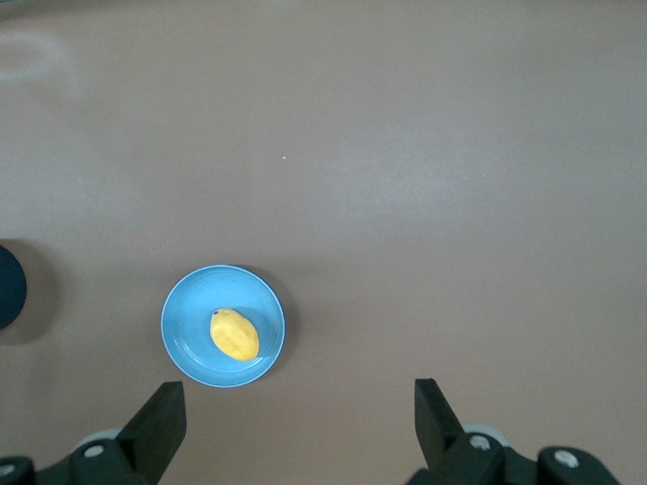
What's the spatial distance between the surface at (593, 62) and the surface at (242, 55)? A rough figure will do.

21in

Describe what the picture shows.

A yellow, lemon-like object sits on a blue plate on a plain greyish-beige surface, with a dark blue rounded object partly visible at the left edge and black gripper parts at the bottom.

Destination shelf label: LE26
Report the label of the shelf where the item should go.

The item should go to the shelf labelled LE26.

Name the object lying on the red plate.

The plate is blue, not red, and a yellow object that looks like a lemon or potato lies on it.

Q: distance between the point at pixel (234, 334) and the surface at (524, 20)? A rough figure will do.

25in

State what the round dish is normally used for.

Holding or serving food

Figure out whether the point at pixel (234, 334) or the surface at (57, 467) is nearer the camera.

The surface at (57, 467)

